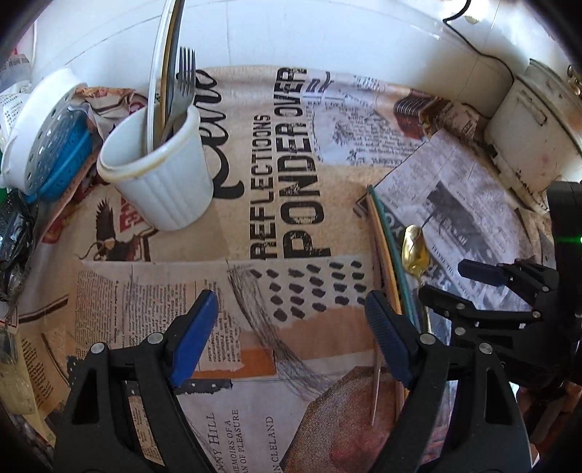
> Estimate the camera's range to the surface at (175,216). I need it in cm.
17.8 centimeters
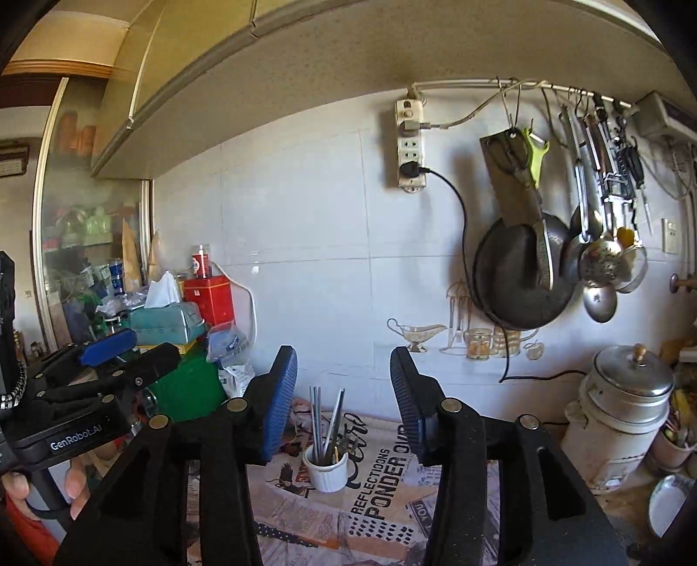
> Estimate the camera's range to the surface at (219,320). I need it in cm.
71.1 centimeters
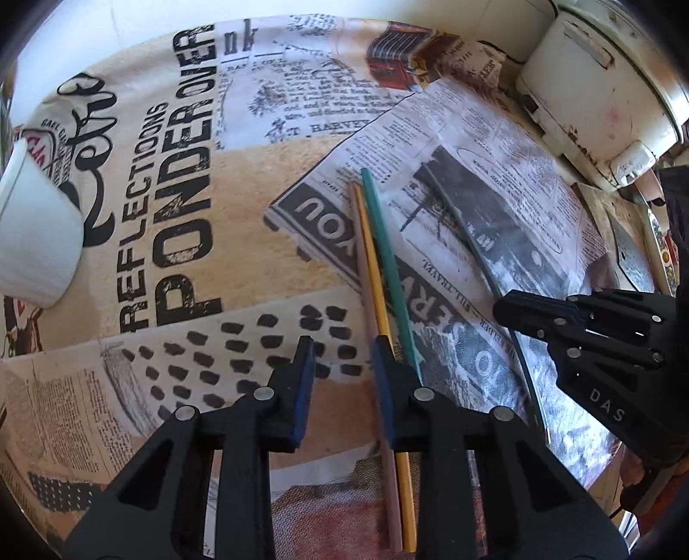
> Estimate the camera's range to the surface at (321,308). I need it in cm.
13.6 centimeters
